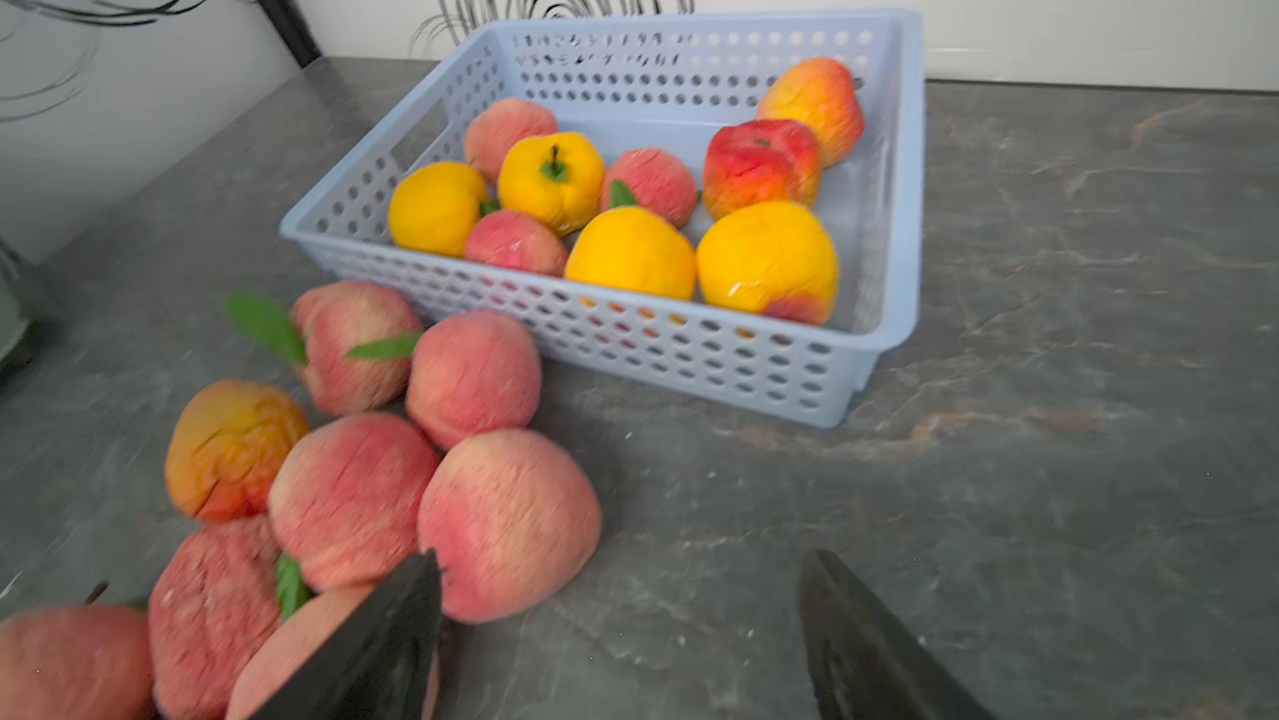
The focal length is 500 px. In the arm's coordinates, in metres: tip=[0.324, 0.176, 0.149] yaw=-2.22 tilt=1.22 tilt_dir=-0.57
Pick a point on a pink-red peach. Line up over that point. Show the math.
Pink-red peach: pixel (354, 475)
Where the gripper would land: (695, 683)
Gap right in the picture ~ -0.130 m
Gap up in the picture ~ 0.060 m
Picture right, in the arm's axes = (cos(yaw), sin(yaw)) = (cos(-2.22), sin(-2.22)) = (-0.605, -0.797)
Picture up, in the arm's axes = (-sin(yaw), cos(yaw)) = (0.797, -0.605)
Move = gap right * picture right + gap up * picture up = -0.130 * (-0.605, -0.797) + 0.060 * (0.797, -0.605) = (0.126, 0.067) m
Goal = tip + move = (0.324, 0.176) + (0.126, 0.067) = (0.450, 0.243) m
Length of the move = sqrt(0.126**2 + 0.067**2) = 0.143 m
Lined up to begin with (within 0.02 m)? 0.143 >= 0.02, so no
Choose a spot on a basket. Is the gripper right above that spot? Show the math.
Basket: pixel (636, 82)
Where the gripper would land: (695, 683)
Gap right in the picture ~ -0.008 m
Gap up in the picture ~ 0.376 m
Picture right, in the arm's axes = (cos(yaw), sin(yaw)) = (cos(-2.22), sin(-2.22)) = (-0.605, -0.797)
Picture up, in the arm's axes = (-sin(yaw), cos(yaw)) = (0.797, -0.605)
Move = gap right * picture right + gap up * picture up = -0.008 * (-0.605, -0.797) + 0.376 * (0.797, -0.605) = (0.305, -0.221) m
Goal = tip + move = (0.324, 0.176) + (0.305, -0.221) = (0.629, -0.045) m
Length of the move = sqrt(0.305**2 + (-0.221)**2) = 0.377 m
Lined up (within 0.02 m)? 0.377 >= 0.02, so no
